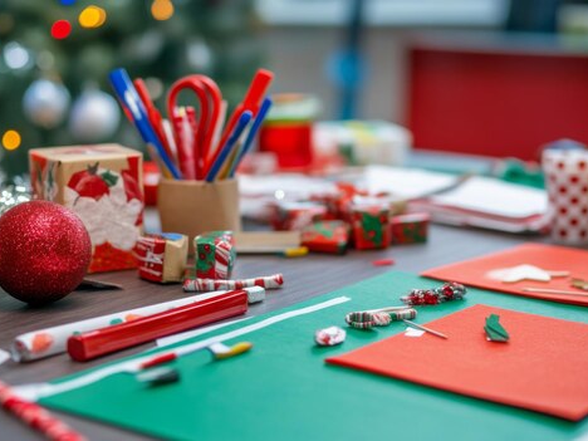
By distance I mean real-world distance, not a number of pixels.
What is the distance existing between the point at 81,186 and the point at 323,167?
32.5 inches

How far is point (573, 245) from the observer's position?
145cm

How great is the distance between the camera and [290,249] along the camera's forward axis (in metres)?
1.34

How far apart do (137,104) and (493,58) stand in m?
2.36

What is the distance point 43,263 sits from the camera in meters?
1.02

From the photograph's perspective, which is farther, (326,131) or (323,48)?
(323,48)

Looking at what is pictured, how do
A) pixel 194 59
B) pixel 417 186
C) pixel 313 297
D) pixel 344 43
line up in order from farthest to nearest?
pixel 344 43 > pixel 194 59 > pixel 417 186 > pixel 313 297

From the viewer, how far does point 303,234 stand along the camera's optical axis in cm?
137

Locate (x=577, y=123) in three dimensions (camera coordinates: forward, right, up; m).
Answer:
(3.19, 0.90, 0.31)

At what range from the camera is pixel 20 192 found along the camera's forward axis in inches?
50.3

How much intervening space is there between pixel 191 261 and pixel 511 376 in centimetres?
51

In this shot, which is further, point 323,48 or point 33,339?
point 323,48

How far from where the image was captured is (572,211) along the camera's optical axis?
4.83 ft

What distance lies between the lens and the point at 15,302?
1.06 m

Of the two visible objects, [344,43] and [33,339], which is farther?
[344,43]

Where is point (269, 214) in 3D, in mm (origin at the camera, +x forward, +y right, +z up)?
(1521, -37, 10)

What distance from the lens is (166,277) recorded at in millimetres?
1162

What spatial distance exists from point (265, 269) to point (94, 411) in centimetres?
51

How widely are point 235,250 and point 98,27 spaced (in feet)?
6.08

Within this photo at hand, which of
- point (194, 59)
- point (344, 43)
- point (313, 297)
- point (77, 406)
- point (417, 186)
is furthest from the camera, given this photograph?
point (344, 43)

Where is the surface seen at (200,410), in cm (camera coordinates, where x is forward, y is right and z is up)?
(77, -7, -15)

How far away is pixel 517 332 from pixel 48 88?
182 centimetres

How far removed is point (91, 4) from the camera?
2.88 meters
